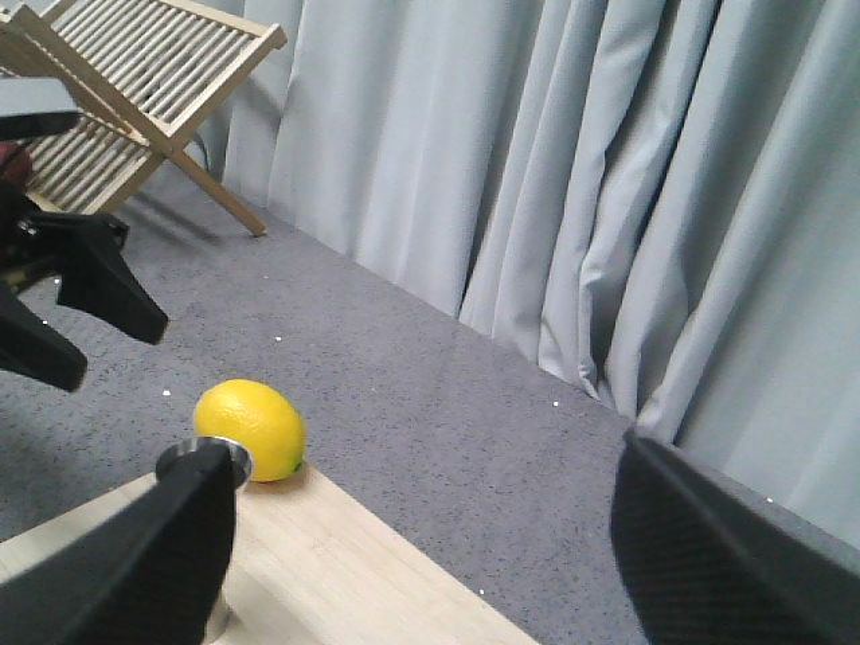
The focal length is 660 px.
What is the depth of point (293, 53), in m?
0.876
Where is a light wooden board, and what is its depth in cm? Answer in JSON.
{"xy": [320, 574], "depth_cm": 42.6}
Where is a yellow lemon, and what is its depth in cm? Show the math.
Pixel: (243, 410)
Edges: (209, 388), (298, 464)
Size in pixels = sqrt((298 - 209)^2 + (464 - 388)^2) = 117 px
Actual size: about 8.5 cm
Depth = focal length * actual size / size in pixels = 660 * 8.5 / 117 = 47.9 cm
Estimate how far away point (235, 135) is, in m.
1.008
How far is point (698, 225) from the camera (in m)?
0.608
